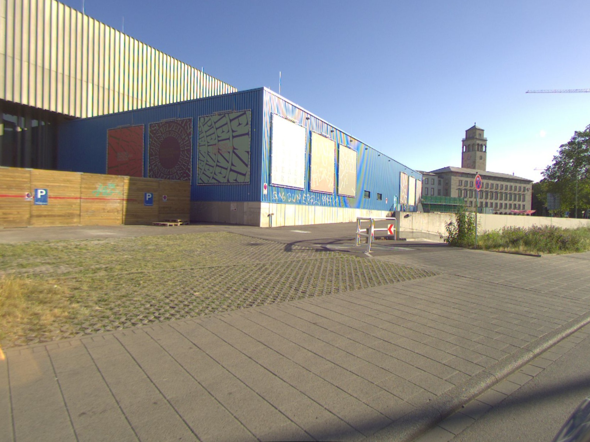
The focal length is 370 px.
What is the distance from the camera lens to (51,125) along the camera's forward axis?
3403cm

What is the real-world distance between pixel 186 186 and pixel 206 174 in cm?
235

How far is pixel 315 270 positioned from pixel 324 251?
333cm

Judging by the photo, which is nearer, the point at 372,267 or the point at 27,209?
the point at 372,267

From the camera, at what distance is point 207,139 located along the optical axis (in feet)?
78.7

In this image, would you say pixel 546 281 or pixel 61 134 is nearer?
pixel 546 281

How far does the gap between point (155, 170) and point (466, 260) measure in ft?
73.8

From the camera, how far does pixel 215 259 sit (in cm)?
874

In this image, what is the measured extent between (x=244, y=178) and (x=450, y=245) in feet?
41.2

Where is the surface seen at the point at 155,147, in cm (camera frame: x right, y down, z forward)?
(-1000, -511, 2646)

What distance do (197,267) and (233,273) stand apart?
36.9 inches

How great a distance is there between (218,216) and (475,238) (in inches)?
592

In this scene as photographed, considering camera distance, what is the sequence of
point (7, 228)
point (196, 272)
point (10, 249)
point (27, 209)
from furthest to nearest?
point (27, 209) > point (7, 228) > point (10, 249) > point (196, 272)

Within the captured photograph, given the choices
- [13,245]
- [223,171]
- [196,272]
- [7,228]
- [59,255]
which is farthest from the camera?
[223,171]

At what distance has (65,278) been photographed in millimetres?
6112

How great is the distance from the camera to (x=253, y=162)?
22.2 m

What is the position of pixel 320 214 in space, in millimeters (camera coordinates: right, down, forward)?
(2085, -511, 29071)

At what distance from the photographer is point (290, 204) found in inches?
979

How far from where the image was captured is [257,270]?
757 cm

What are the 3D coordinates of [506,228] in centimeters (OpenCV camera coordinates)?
(995, 35, 1698)

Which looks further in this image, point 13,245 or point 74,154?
point 74,154

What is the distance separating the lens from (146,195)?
2025 cm

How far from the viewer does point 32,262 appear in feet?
24.4
